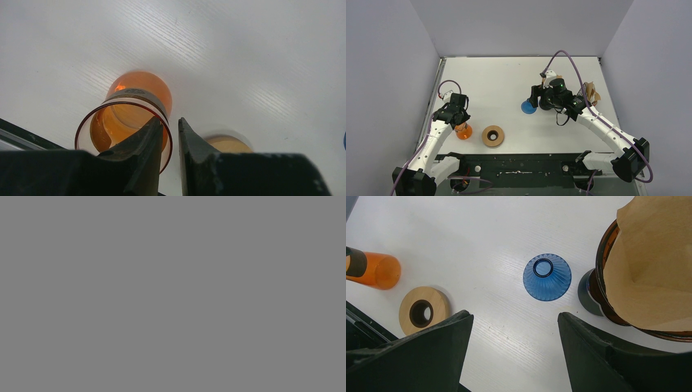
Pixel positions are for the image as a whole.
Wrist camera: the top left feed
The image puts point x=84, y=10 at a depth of 22.1 centimetres.
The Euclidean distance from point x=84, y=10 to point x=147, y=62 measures 10.0 centimetres.
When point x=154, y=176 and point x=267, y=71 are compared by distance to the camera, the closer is point x=154, y=176.
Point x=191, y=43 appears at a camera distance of 24.3 centimetres.
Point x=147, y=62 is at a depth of 24.4 centimetres.
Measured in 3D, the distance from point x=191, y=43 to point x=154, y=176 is 19.0 centimetres.
